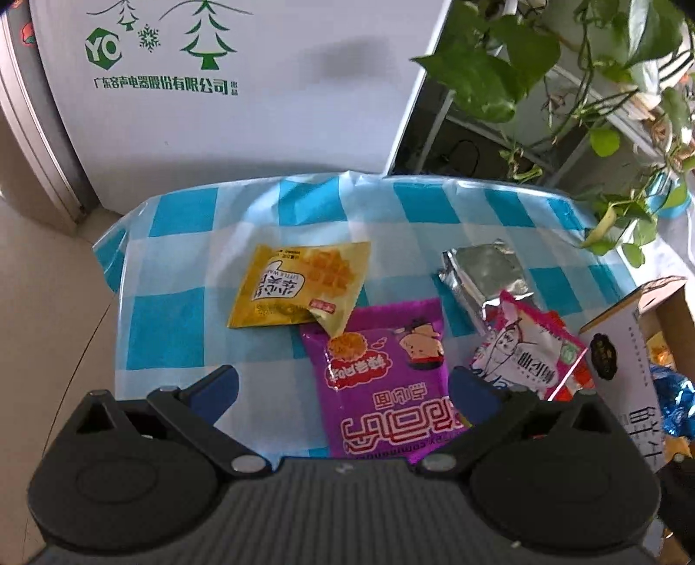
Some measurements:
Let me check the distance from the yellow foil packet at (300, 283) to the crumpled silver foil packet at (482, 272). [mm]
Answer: about 133 millimeters
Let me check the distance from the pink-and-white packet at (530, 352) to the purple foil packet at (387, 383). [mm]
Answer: about 94 millimeters
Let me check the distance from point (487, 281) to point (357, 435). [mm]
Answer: about 145 millimeters
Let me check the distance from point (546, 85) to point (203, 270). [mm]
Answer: about 318 millimeters
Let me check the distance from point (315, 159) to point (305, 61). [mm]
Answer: about 104 millimeters
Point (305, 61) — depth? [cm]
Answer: about 20.8 centimeters
